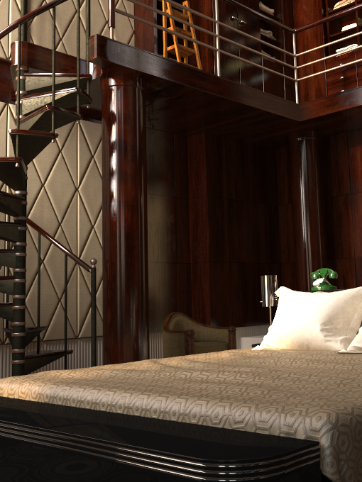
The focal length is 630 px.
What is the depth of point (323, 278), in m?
3.684
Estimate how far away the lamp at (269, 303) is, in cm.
368.4
